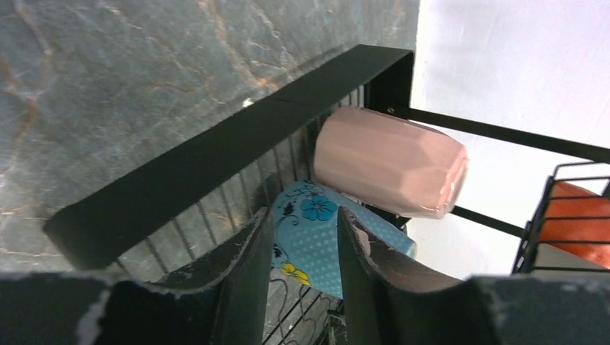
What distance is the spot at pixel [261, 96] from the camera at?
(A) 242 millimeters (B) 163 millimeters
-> A
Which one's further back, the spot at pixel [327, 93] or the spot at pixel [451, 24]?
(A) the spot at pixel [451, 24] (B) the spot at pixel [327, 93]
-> A
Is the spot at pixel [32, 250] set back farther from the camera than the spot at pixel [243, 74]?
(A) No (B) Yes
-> A
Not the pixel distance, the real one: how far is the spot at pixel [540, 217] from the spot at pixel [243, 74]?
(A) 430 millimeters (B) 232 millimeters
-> B
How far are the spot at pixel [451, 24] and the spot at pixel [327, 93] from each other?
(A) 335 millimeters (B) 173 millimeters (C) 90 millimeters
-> A
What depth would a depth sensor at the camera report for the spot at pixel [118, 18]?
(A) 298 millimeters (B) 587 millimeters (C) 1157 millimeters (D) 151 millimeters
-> D
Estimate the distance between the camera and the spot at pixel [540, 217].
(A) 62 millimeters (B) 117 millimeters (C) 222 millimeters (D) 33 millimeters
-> C
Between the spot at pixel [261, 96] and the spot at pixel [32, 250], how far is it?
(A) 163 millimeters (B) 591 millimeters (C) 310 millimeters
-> A
